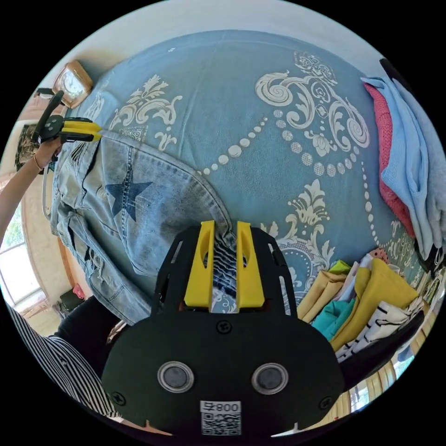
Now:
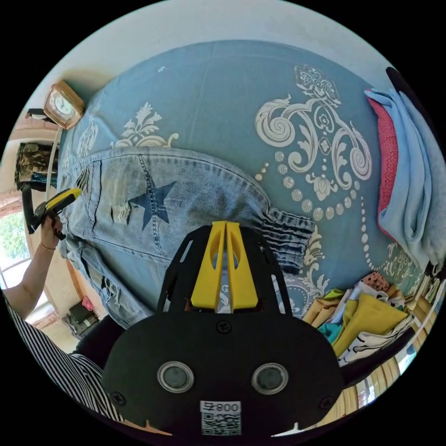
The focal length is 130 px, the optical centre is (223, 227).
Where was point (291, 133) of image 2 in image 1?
[289, 97]
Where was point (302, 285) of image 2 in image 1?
[305, 250]
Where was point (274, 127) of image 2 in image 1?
[273, 91]
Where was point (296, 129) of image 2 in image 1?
[293, 95]
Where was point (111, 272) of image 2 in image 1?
[96, 243]
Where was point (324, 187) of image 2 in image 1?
[324, 145]
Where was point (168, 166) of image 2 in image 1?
moved
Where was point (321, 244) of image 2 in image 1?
[324, 202]
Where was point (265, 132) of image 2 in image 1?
[265, 94]
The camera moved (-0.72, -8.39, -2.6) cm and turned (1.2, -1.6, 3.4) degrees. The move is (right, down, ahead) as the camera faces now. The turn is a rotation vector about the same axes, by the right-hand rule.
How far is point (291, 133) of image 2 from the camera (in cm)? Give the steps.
Same point in image 1: (289, 97)
Lens distortion: too large to triangulate
Depth by eye: about 18.2 cm
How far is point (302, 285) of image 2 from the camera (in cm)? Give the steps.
Same point in image 1: (305, 250)
Lens distortion: too large to triangulate
Depth by eye: about 22.7 cm
